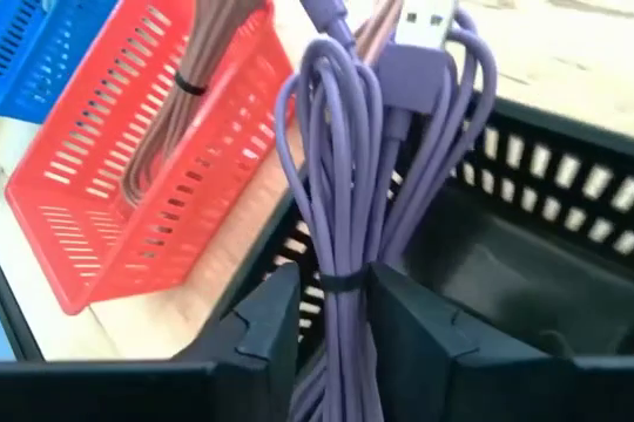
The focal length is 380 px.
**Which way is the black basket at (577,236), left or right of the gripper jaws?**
Right

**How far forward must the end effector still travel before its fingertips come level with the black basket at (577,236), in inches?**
0.6 in

